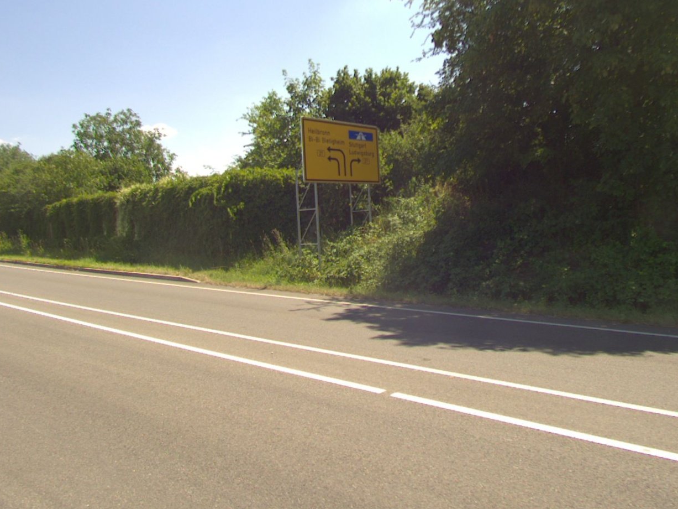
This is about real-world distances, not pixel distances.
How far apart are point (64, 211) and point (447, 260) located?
24888 mm

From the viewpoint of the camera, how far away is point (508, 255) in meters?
13.0

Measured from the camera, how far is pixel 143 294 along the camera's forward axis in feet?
45.4

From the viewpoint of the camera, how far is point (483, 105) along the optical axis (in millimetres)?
12788

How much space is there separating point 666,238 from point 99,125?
45.3 meters

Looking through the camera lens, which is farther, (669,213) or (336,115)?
(336,115)

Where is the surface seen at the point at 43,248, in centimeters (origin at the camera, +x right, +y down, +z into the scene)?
(-1832, -37, 3384)

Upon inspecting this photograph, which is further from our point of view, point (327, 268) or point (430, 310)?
point (327, 268)

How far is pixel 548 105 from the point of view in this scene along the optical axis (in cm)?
1254

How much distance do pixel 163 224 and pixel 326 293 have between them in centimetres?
1133

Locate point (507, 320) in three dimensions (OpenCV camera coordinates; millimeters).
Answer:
(2723, 1028, 9052)

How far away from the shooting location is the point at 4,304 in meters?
12.3

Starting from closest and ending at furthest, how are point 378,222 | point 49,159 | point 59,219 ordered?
point 378,222 → point 59,219 → point 49,159

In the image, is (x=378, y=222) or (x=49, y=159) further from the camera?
(x=49, y=159)

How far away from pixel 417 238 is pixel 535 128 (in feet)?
14.1

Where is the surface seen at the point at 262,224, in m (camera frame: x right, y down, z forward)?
(-2.62, -0.99, 18.69)

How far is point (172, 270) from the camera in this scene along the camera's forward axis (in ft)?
62.4

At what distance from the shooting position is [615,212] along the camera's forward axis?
488 inches

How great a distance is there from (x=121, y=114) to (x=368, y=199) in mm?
38012

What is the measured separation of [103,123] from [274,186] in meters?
34.6

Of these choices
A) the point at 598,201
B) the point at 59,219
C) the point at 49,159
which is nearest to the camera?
the point at 598,201

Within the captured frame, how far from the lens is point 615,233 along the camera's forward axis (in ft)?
40.9

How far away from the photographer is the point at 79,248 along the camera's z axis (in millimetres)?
28369
